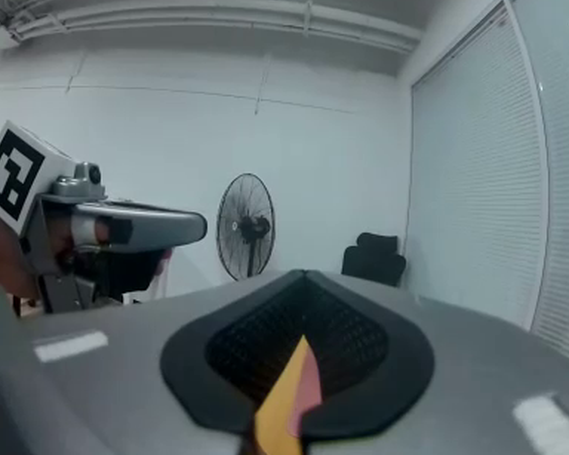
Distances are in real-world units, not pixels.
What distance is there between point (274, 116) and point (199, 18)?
1.152 metres

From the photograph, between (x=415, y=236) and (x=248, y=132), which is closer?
(x=415, y=236)

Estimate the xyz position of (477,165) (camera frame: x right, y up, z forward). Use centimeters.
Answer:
(100.0, 26.1, 88.5)

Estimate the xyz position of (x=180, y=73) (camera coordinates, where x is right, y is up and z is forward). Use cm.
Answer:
(-110.7, 147.2, 179.3)

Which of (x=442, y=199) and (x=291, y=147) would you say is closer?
(x=442, y=199)

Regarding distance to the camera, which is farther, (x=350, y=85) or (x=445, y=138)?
(x=350, y=85)

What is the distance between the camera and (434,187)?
1.281 metres

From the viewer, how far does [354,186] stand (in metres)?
1.868

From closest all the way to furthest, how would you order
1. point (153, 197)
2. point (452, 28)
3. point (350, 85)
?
point (452, 28), point (350, 85), point (153, 197)

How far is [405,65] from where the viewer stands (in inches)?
59.89

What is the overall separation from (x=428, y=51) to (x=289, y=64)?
127.2 centimetres

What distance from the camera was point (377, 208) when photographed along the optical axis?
1.883 metres

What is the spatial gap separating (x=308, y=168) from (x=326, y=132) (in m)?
0.364

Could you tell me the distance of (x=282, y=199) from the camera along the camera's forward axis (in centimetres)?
191.6

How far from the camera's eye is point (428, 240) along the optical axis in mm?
1343

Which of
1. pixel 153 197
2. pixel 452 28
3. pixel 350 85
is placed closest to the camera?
pixel 452 28

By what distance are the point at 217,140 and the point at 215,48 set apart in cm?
101.0

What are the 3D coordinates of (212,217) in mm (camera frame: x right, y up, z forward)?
(-632, 76, 1963)

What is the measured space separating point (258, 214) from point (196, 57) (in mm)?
1721

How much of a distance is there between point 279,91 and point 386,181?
129.7 cm

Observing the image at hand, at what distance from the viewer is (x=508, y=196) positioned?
0.710 meters

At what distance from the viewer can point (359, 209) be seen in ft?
6.213

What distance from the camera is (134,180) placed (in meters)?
1.957
